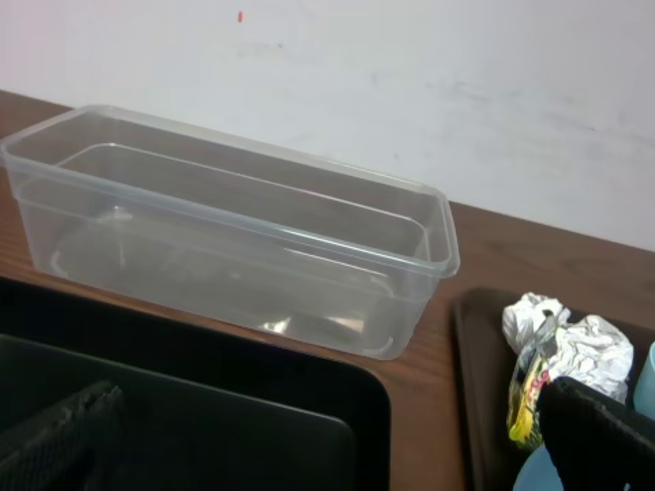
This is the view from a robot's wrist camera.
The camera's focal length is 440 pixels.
Let me know the depth of the surface at column 378, row 287. In mm, please. No need to be exact.
=> about 294 mm
Depth to the surface at column 182, row 74, please. In mm, please. No need to be exact.
=> about 565 mm
Need depth of the surface at column 640, row 397 from the camera. In mm, please. No need to be exact.
=> about 311 mm
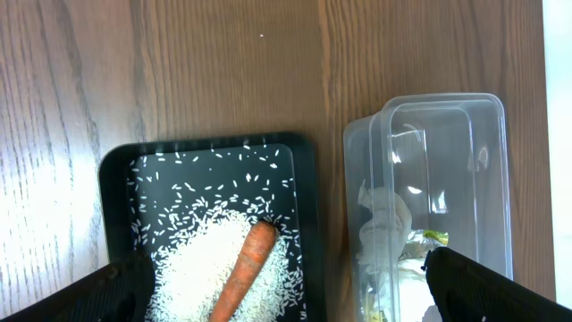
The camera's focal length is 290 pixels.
Let me know the depth of the surface at column 94, row 292. In mm, please. No need to be exact.
=> about 70 mm
Depth to the carrot at pixel column 250, row 267, please. In mm, please. No need to be exact.
=> about 284 mm
Need depth of the black tray at pixel column 116, row 206 from the camera. In mm, please. No need to be exact.
=> about 258 mm
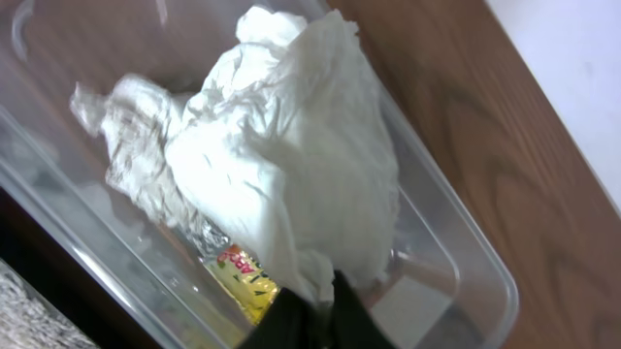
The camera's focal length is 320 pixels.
Let me know the depth of the tub at pixel column 466, row 262. In mm, please. No need to be exact.
=> about 197 mm
Depth to the crumpled white-silver wrapper at pixel column 281, row 154, please. In mm, please. No need to be exact.
=> about 89 mm
Need depth of the yellow-green packet at pixel column 243, row 276 from the camera. In mm, please. No need to be exact.
=> about 195 mm
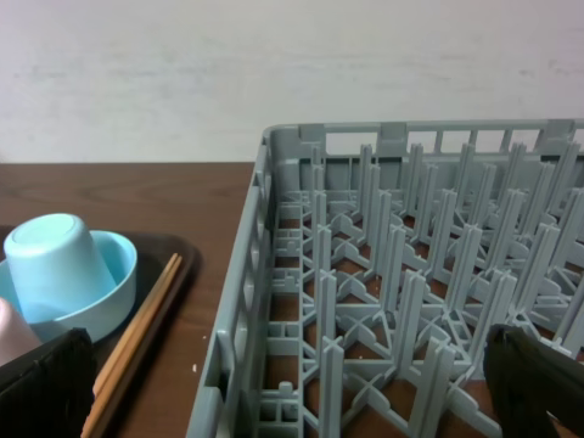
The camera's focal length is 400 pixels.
Let me know the depth of the light-blue cup at pixel column 49, row 263. In mm, please. No need to be exact.
=> about 286 mm
Depth to the light-blue bowl at pixel column 104, row 298, please. In mm, please. No need to be exact.
=> about 298 mm
Need depth of the surface at column 197, row 292 from the camera. In mm, please. No need to be exact.
=> about 363 mm
